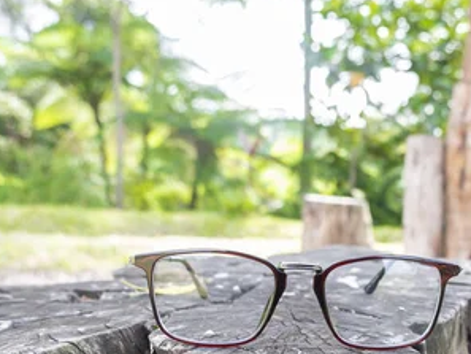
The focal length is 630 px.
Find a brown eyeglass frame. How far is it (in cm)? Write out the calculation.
Pixel: (283, 281)
Endpoints: (149, 284), (441, 294)
Apparent span = sqrt((441 - 149)**2 + (294 - 284)**2) = 292 px
Physical span ~ 11.6 cm
Distance = focal length * physical span / apparent span = 630 * 11.6 / 292 = 25.0 cm
